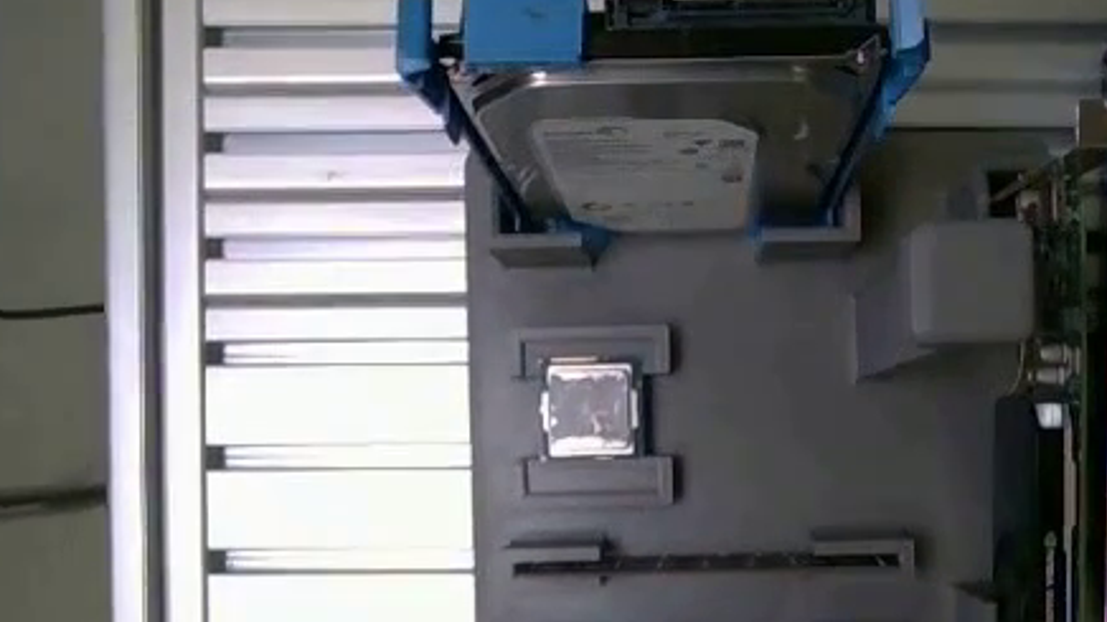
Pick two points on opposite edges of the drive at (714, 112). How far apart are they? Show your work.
Real span ~ 11.1 cm
Edges: (440, 112), (889, 112)
Apparent span = 889 - 440 = 449 px
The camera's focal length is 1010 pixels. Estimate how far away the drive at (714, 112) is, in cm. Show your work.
Depth = focal length * real span / apparent span = 1010 * 11.1 / 449 = 25.0 cm
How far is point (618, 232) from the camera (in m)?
0.366
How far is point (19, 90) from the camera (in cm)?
114.6
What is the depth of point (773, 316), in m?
0.368
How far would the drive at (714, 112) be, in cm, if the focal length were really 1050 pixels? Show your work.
Depth = focal length * real span / apparent span = 1050 * 11.1 / 449 = 26.0 cm
